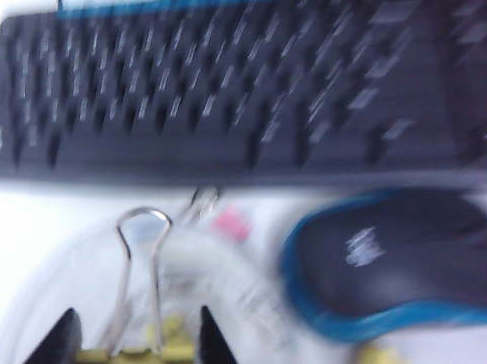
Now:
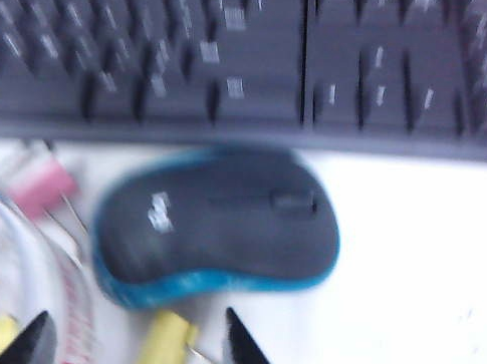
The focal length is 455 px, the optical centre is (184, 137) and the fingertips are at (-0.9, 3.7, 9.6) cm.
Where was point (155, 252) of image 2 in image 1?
[372, 286]
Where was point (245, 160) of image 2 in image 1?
[424, 197]
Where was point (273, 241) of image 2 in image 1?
[478, 273]
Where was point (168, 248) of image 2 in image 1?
[383, 282]
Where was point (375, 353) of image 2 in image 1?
out of view
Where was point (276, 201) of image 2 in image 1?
[469, 234]
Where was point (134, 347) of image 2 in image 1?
out of view
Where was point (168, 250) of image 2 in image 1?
[384, 283]
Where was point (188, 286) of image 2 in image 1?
[407, 318]
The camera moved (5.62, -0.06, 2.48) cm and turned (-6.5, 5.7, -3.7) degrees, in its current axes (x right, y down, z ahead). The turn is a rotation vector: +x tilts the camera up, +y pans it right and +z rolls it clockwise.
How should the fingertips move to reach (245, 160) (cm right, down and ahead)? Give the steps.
Same point in image 1: (424, 197)
Lens distortion: small
With the camera's turn undone = (424, 197) rotated by (6.5, -5.7, 3.7) degrees = (364, 157)
Shift in x = 364 - 245 = 119 px
Pixels from centre = 364 - 184 = 180 px
Depth = (focal length · move right - pixels from centre · move ahead) / shift = (455 · 5.62 - 180 · 2.48) / 119 = (2557.1 - 446.4) / 119 = 2110.7 / 119 = 17.7 cm
Right of the camera = (x - centre x) · depth / focal length = (245 - 184) · 17.7 / 455 = 2.4 cm
Down from the camera = (y - centre y) · depth / focal length = (160 - 137) · 17.7 / 455 = 0.9 cm
From the fingertips = (right, down, depth) - fingertips = (2.4, 0.9, 17.7) - (-0.9, 3.7, 9.6) = (3.3, -2.8, 8.1) cm
Between the fingers? no
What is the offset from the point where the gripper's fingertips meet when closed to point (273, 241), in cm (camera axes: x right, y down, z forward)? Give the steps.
Same point in image 1: (478, 273)
Lens distortion: small
With the camera's turn undone = (478, 273) rotated by (6.5, -5.7, 3.7) degrees = (404, 228)
Shift in x = 404 - 273 = 131 px
Pixels from centre = 404 - 184 = 220 px
Depth = (focal length · move right - pixels from centre · move ahead) / shift = (455 · 5.62 - 220 · 2.48) / 131 = (2557.1 - 545.6) / 131 = 2011.5 / 131 = 15.4 cm
Right of the camera = (x - centre x) · depth / focal length = (273 - 184) · 15.4 / 455 = 3.0 cm
Down from the camera = (y - centre y) · depth / focal length = (241 - 137) · 15.4 / 455 = 3.5 cm
From the fingertips = (right, down, depth) - fingertips = (3.0, 3.5, 15.4) - (-0.9, 3.7, 9.6) = (3.9, -0.2, 5.8) cm
Between the fingers? no
